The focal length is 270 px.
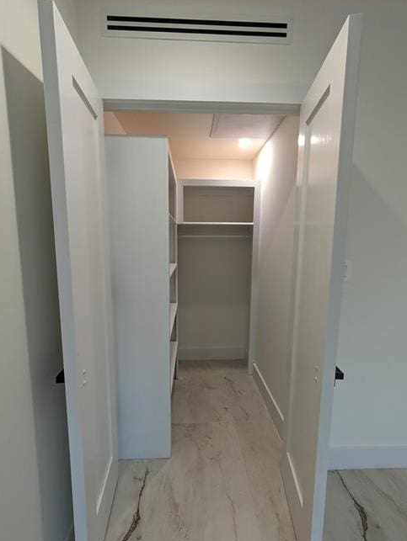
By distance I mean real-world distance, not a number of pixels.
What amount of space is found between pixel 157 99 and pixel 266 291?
1.80 m

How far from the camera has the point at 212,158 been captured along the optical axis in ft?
10.1

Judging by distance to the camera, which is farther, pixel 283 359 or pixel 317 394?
pixel 283 359

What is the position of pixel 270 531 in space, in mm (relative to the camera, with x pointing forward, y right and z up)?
(1294, 332, -1292)

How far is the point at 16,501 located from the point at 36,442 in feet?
0.53

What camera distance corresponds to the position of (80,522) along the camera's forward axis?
0.96 m

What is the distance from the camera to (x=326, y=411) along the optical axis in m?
1.00

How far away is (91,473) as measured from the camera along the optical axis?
3.46 ft

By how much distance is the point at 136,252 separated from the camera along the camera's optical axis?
1.55m

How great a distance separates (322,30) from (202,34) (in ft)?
2.04

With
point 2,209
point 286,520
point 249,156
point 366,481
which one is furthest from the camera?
point 249,156

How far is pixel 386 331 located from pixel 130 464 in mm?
1818

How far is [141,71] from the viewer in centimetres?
137

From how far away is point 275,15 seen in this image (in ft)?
4.48

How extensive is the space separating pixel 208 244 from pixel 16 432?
2508 mm

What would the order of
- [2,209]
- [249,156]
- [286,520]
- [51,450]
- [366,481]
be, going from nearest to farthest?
[2,209], [51,450], [286,520], [366,481], [249,156]

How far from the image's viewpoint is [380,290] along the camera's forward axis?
1.60 metres

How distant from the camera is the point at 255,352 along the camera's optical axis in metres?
2.85

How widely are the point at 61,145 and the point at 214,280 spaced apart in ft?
8.12

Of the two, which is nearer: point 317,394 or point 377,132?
point 317,394

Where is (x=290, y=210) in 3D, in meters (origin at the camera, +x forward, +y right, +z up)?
(1.95, 0.63, 0.43)

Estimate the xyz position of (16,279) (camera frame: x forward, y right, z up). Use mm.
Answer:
(835, -596, -31)

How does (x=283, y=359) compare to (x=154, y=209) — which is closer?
(x=154, y=209)
